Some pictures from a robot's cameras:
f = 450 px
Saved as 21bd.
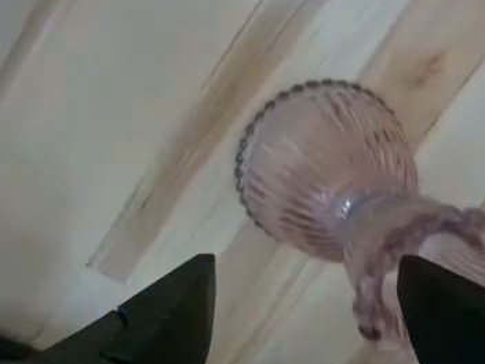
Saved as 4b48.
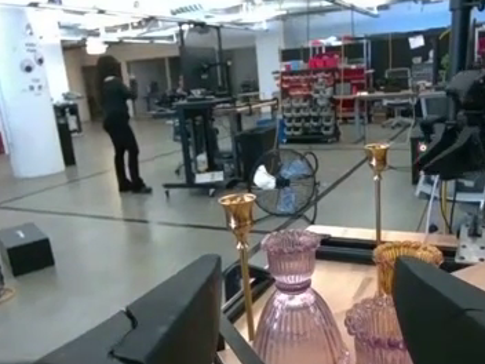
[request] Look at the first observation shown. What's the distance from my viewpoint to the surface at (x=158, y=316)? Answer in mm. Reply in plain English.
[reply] The distance between the lens and the surface at (x=158, y=316) is 72 mm.
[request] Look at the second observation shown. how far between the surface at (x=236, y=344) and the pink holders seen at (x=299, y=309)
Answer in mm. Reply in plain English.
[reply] From the surface at (x=236, y=344) to the pink holders seen at (x=299, y=309) it is 49 mm.
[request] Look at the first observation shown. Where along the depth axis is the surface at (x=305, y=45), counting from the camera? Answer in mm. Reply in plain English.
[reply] The camera sees the surface at (x=305, y=45) at a depth of 158 mm.
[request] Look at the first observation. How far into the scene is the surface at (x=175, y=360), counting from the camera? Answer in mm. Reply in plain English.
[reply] The surface at (x=175, y=360) has a depth from the camera of 75 mm.
